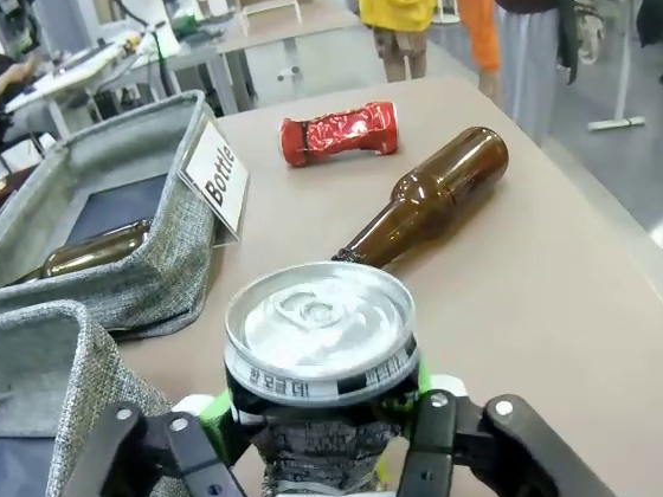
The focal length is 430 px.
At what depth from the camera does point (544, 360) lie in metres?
0.24

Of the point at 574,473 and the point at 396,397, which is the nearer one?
the point at 574,473

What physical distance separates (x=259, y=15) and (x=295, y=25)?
0.27 m

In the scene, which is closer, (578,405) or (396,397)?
(396,397)

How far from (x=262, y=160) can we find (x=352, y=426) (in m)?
0.42

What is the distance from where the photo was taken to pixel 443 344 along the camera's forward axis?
26.1cm

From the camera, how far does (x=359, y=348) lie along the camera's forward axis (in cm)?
10.9

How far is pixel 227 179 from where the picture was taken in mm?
409

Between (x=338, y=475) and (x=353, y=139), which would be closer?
(x=338, y=475)

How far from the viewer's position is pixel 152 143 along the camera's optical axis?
1.593 ft

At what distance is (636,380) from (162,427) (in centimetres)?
25.6

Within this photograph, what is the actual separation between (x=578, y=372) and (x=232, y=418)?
0.21m

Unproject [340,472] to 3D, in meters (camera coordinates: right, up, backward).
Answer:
(0.003, -0.071, -0.123)

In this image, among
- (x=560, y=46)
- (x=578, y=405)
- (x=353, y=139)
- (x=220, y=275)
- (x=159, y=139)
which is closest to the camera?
(x=578, y=405)

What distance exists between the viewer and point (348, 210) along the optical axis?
386mm

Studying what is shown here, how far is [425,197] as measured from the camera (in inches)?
12.17

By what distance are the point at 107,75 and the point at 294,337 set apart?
202.4 centimetres

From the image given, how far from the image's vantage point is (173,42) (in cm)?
166.1

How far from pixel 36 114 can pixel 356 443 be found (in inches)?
98.86

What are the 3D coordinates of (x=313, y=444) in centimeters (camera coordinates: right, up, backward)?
(-0.5, -5.7, -11.6)

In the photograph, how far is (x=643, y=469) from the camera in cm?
16.7

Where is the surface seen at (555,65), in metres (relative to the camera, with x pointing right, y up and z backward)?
(0.835, 0.675, -1.348)

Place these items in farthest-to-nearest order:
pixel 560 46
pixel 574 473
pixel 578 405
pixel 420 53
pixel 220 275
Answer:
pixel 420 53 > pixel 560 46 > pixel 220 275 > pixel 578 405 > pixel 574 473
